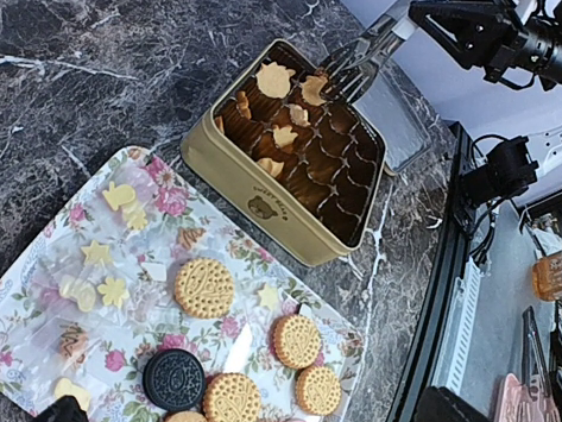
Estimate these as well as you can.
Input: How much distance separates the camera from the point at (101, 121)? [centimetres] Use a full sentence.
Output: In this image, the depth of the point at (101, 121) is roughly 31.5 centimeters.
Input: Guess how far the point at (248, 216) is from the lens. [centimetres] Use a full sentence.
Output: The picture puts the point at (248, 216) at a depth of 37.5 centimeters.
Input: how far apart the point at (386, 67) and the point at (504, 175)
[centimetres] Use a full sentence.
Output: As the crow flies, the point at (386, 67) to the point at (504, 175) is 28.6 centimeters.
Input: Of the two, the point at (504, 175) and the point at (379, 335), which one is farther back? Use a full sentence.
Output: Of the pair the point at (504, 175) and the point at (379, 335), the one farther out is the point at (504, 175).
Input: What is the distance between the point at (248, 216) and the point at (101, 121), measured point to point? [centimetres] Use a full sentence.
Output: The straight-line distance between the point at (248, 216) and the point at (101, 121) is 15.7 centimeters.
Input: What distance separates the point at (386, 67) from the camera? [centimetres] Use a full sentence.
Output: The z-distance from the camera to the point at (386, 67) is 70.5 centimeters.
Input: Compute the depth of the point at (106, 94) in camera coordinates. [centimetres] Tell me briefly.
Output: The point at (106, 94) is at a depth of 32.7 centimeters.
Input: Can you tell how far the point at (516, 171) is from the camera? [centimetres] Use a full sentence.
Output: Seen from the camera, the point at (516, 171) lies at a depth of 58.8 centimeters.
